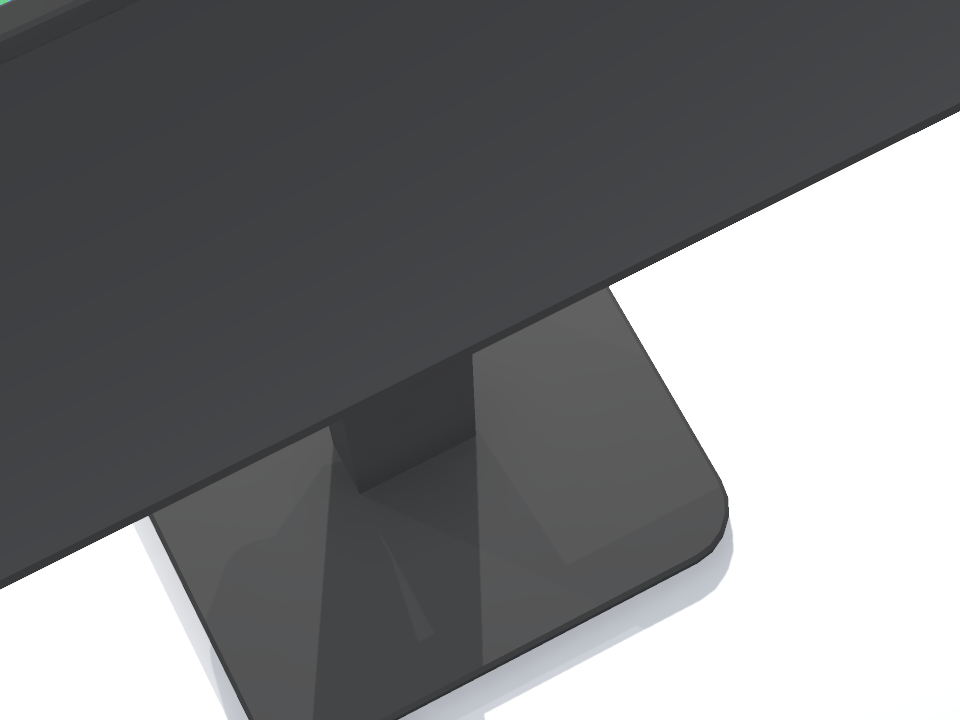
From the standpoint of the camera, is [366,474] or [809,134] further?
[366,474]

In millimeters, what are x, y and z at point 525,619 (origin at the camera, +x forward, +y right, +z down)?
(915, 19, 107)

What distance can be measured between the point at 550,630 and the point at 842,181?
24.3cm

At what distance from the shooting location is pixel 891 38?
2.404 ft

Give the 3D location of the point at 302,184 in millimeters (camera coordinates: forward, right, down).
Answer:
(608, -48, -48)

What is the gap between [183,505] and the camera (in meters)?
0.933

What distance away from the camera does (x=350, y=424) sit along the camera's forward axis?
2.774ft

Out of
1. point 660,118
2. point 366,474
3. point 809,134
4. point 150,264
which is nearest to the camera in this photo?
point 150,264

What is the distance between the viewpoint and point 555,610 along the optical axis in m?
0.917

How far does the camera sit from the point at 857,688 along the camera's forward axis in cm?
91.5

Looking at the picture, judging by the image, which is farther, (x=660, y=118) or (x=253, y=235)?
(x=660, y=118)

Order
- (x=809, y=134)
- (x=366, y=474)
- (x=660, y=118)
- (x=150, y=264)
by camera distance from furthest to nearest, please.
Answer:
(x=366, y=474), (x=809, y=134), (x=660, y=118), (x=150, y=264)

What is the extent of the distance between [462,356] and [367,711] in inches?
6.99

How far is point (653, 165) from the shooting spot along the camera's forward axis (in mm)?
729

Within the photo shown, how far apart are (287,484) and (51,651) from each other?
11.9 cm

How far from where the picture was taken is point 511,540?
92.7 centimetres

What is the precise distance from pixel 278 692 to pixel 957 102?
1.170ft

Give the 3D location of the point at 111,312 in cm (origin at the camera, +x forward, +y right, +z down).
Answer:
(62.0, -10.3, -1.3)

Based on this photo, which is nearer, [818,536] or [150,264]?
[150,264]

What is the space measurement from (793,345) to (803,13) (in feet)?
1.006

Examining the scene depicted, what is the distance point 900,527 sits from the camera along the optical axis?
93.7 cm

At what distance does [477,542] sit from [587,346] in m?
0.098

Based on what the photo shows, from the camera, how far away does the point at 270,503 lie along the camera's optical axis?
36.73 inches
